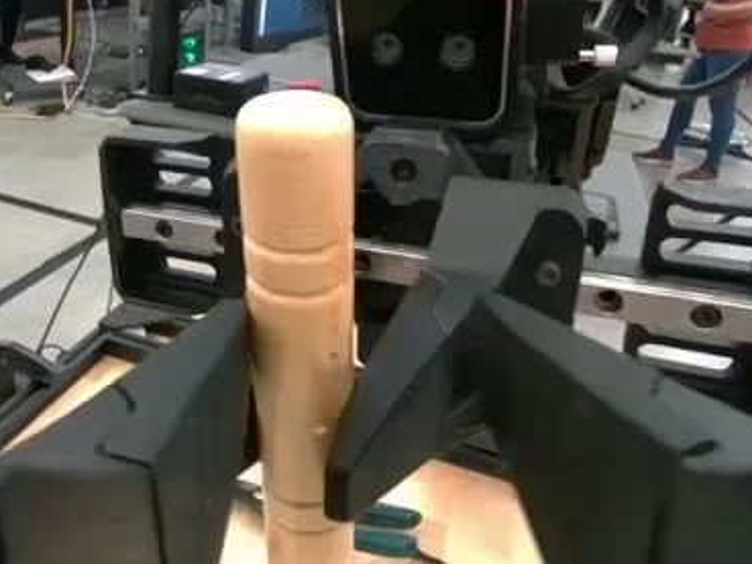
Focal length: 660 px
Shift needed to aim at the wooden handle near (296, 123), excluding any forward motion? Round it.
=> Left: 1 centimeter, up: 4 centimeters
